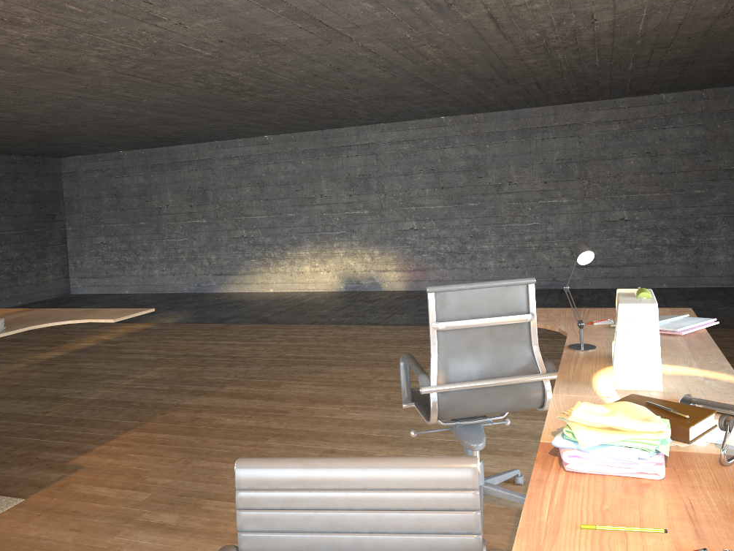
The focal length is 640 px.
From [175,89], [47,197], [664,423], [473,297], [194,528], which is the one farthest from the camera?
[47,197]

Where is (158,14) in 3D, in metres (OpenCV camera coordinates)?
(-1.22, -1.52, 3.64)

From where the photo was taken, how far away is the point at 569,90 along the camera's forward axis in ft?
25.0

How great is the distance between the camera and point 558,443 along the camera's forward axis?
1.50 m

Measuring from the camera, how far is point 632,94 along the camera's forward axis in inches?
326

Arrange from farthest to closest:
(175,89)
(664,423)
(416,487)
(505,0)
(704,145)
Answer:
1. (704,145)
2. (175,89)
3. (505,0)
4. (664,423)
5. (416,487)

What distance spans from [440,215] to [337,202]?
1694 mm

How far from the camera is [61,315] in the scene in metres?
4.25

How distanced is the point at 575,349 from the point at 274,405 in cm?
253

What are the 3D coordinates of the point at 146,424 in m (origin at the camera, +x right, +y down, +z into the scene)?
(-1.42, 0.96, 4.28)

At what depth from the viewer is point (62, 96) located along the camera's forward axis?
19.5 feet

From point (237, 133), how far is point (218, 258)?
2355 millimetres

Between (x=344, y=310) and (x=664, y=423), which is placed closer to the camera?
(x=664, y=423)

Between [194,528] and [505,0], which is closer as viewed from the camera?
[194,528]

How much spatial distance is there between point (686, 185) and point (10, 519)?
8292 millimetres

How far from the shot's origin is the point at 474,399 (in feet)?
8.35

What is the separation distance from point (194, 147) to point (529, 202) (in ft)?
18.8

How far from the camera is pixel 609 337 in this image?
2.67 metres

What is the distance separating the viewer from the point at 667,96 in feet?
27.5

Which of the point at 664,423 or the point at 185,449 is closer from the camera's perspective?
the point at 664,423

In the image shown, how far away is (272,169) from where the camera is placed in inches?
416

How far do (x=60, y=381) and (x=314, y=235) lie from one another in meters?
5.44

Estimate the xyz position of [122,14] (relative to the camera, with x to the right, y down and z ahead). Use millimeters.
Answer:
(-1413, -1499, 3597)
